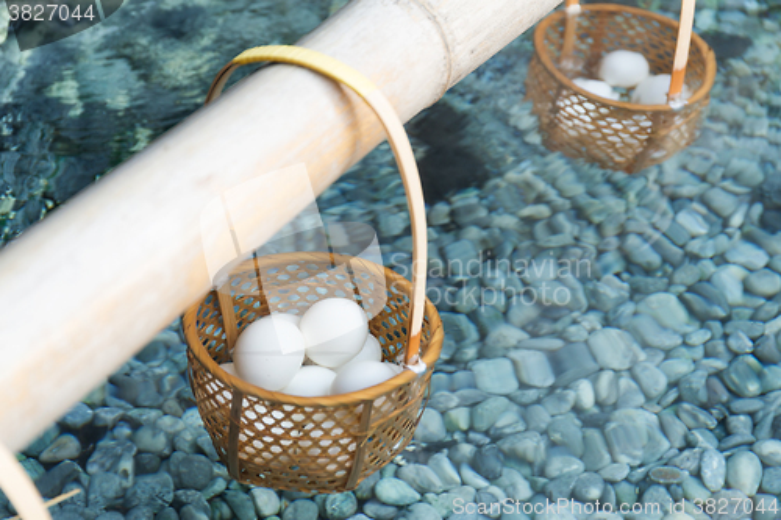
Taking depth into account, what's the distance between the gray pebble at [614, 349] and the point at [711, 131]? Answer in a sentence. The direct distance between the gray pebble at [614, 349] and the point at [711, 131] works out to 44.9cm.
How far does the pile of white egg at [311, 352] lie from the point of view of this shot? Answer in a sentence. The pile of white egg at [311, 352] lies at roughly 91.3cm from the camera.
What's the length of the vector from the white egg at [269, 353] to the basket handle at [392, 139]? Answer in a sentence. The 3D distance between the white egg at [269, 353] and the basket handle at [392, 139] comes to 22.2cm.
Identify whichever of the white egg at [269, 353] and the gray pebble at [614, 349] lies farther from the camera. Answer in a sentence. Checking the white egg at [269, 353] against the gray pebble at [614, 349], the farther from the camera turns out to be the gray pebble.
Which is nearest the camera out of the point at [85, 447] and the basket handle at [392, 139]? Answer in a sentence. The point at [85, 447] and the basket handle at [392, 139] differ in depth, and the closer of them is the basket handle at [392, 139].
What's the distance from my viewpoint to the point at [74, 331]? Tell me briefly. The point at [74, 331] lies at roughly 65.1cm from the camera.
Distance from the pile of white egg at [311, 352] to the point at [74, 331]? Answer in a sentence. The distance from the point at [74, 331] to the pile of white egg at [311, 352] is 29.0cm.
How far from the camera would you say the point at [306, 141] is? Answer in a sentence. Relative to the camera, the point at [306, 141] sits at a depth of 74.0cm.
